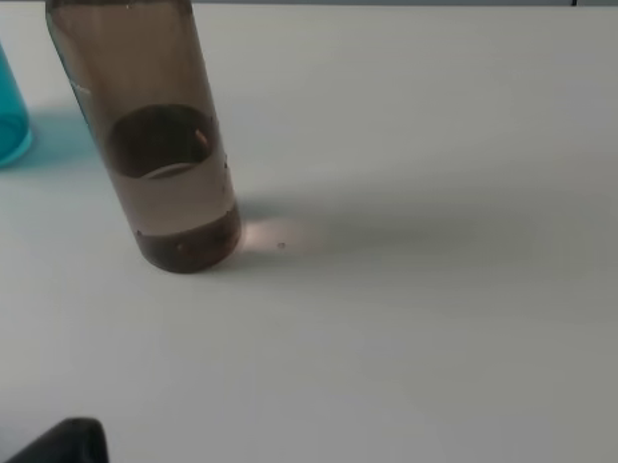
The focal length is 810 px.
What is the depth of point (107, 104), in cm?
36.8
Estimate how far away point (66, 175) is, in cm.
51.7
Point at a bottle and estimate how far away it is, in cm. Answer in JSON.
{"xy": [119, 6], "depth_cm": 33.9}
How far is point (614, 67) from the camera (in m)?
0.594
